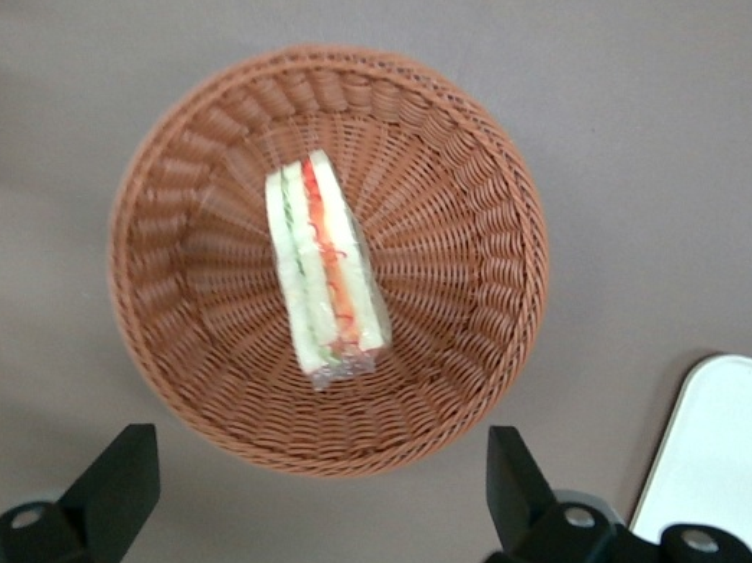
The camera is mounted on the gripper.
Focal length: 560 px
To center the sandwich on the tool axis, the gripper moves 0.6 in left and 0.6 in up.
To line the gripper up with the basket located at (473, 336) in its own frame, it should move 3.6 in right and 1.9 in down.
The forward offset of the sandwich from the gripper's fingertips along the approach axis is 6.5 in.
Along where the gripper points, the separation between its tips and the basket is 9.5 in.
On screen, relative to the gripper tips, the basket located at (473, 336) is higher.
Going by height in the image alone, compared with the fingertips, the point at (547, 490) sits lower.
